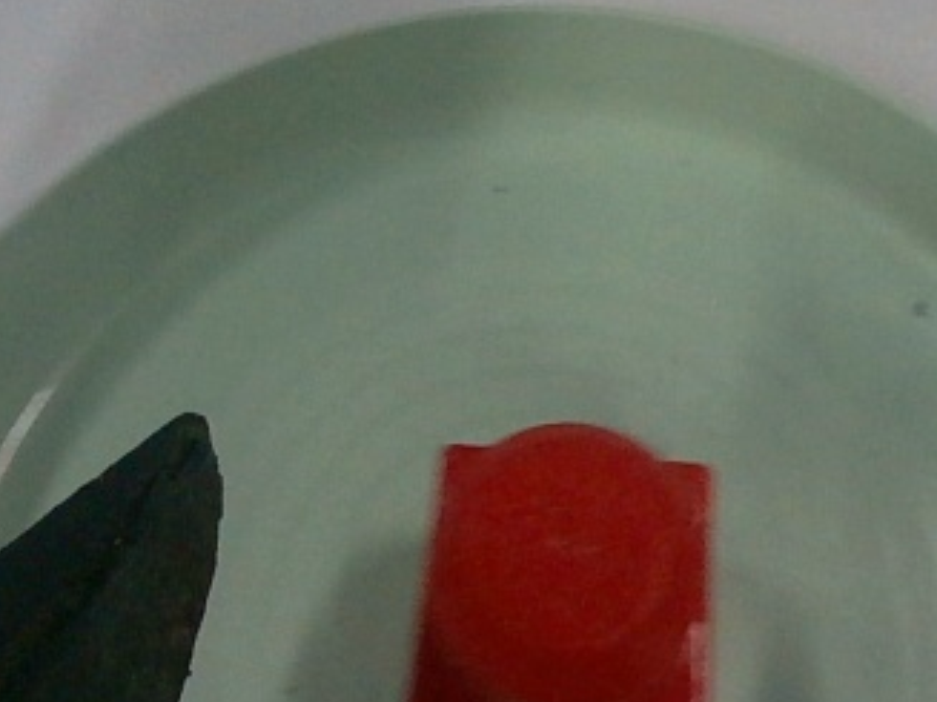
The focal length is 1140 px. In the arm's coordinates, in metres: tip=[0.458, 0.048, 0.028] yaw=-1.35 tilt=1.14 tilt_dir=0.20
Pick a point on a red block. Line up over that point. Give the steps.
Red block: at (560, 600)
Going straight down, the gripper lands at: (689, 469)
Offset right in the picture ~ -0.011 m
Offset up in the picture ~ -0.012 m
Picture right, in the arm's axes = (cos(yaw), sin(yaw)) = (cos(-1.35), sin(-1.35)) = (0.219, -0.976)
Picture up, in the arm's axes = (-sin(yaw), cos(yaw)) = (0.976, 0.219)
Move = offset right * picture right + offset up * picture up = -0.011 * (0.219, -0.976) + (-0.012) * (0.976, 0.219) = (-0.014, 0.008) m
New position = tip + move = (0.458, 0.048) + (-0.014, 0.008) = (0.444, 0.056) m
Length of the move = sqrt((-0.014)**2 + 0.008**2) = 0.016 m
Already lined up (within 0.02 m)? 0.016 < 0.02, so yes
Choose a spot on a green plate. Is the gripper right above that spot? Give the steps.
Green plate: at (230, 287)
Going straight down, the gripper lands at: (689, 469)
Offset right in the picture ~ -0.062 m
Offset up in the picture ~ 0.046 m
Picture right, in the arm's axes = (cos(yaw), sin(yaw)) = (cos(-1.35), sin(-1.35)) = (0.219, -0.976)
Picture up, in the arm's axes = (-sin(yaw), cos(yaw)) = (0.976, 0.219)
Move = offset right * picture right + offset up * picture up = -0.062 * (0.219, -0.976) + 0.046 * (0.976, 0.219) = (0.031, 0.071) m
New position = tip + move = (0.458, 0.048) + (0.031, 0.071) = (0.489, 0.119) m
Length of the move = sqrt(0.031**2 + 0.071**2) = 0.077 m
Lined up (within 0.02 m)? 0.077 >= 0.02, so no
